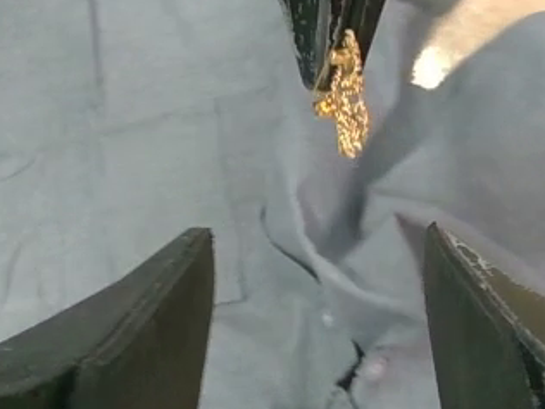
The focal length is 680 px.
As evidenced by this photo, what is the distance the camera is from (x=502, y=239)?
0.34 metres

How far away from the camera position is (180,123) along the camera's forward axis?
1.419 ft

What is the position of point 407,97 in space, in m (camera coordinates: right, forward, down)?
(0.081, 0.401, -0.064)

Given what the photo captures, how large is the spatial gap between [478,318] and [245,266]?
311mm

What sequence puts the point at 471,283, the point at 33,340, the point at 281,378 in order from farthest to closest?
the point at 281,378
the point at 471,283
the point at 33,340

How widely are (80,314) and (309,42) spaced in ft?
0.43

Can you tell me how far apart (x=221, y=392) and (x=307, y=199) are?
139 millimetres

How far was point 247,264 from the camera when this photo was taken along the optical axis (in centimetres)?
40.4

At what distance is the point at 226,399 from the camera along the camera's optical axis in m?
0.38

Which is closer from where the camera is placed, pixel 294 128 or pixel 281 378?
pixel 294 128

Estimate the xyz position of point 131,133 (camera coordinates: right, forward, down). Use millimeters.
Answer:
(-89, 437, -45)

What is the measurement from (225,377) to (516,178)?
192mm

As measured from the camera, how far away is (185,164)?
42.5 centimetres

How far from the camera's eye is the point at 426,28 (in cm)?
41.2

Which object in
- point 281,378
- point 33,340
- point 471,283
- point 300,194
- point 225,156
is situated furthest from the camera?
point 225,156

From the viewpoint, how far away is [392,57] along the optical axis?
1.166 feet

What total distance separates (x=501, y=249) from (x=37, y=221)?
28.0cm

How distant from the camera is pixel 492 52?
0.38 m

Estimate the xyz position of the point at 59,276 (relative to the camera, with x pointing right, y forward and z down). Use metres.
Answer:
(-0.128, 0.423, 0.043)

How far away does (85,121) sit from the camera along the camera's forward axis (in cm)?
44.7

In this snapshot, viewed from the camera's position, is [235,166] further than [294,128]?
Yes

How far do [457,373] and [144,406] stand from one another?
5.1 centimetres
